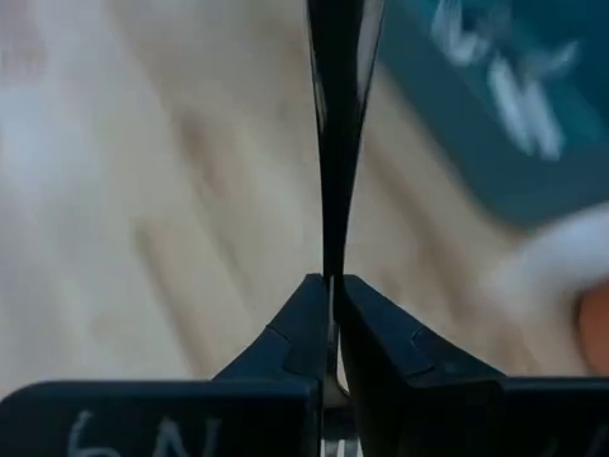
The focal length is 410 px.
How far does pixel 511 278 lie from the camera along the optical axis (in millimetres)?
278

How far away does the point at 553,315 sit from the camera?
0.900 feet

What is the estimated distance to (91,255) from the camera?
0.745ft

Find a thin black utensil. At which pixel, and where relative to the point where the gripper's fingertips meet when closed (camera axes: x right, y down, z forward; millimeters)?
(339, 114), offset (-3, -40, -28)

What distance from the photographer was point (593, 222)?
1.017ft

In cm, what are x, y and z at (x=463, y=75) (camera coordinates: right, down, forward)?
(9.5, -9.1, 24.6)

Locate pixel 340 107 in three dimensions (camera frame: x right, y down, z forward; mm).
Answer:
(7, -23, 80)

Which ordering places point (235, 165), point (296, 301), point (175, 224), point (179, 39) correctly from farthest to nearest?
point (179, 39)
point (235, 165)
point (175, 224)
point (296, 301)

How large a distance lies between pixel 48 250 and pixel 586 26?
0.420 meters

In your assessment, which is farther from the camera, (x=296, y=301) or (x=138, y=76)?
(x=138, y=76)

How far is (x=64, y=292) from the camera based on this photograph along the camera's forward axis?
0.217 meters

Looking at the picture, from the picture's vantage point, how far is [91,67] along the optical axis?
10.54 inches

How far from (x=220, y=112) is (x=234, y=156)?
3.5 cm

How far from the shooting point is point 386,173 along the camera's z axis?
287mm

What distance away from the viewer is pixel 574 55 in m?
0.344

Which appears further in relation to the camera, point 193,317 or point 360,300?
point 193,317

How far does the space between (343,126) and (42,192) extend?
8.58 inches

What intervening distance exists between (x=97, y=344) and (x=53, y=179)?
0.325 feet
